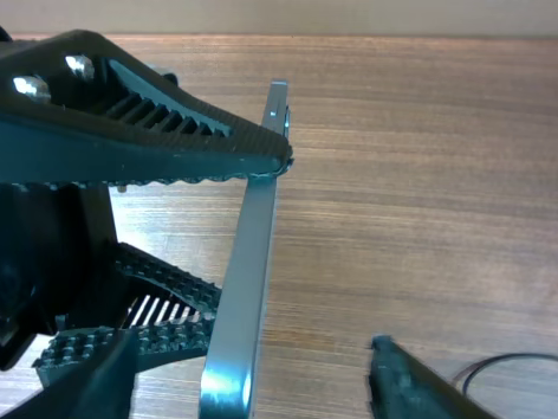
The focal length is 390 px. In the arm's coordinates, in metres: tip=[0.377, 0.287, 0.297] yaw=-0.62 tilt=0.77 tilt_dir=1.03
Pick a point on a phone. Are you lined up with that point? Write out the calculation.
Phone: pixel (248, 256)
Going straight down, the gripper lands at: (253, 352)
Gap right in the image ~ -0.001 m
Gap up in the image ~ 0.024 m
Image right, in the arm's axes = (cos(yaw), sin(yaw)) = (cos(-0.62), sin(-0.62)) = (0.814, -0.581)
Image up, in the arm's axes = (-sin(yaw), cos(yaw)) = (0.581, 0.814)
Move = gap right * image right + gap up * image up = -0.001 * (0.814, -0.581) + 0.024 * (0.581, 0.814) = (0.013, 0.020) m
Target = tip + move = (0.377, 0.287) + (0.013, 0.020) = (0.390, 0.307) m
Distance to move = sqrt(0.013**2 + 0.020**2) = 0.024 m
Lined up (within 0.02 m)? 0.024 >= 0.02, so no
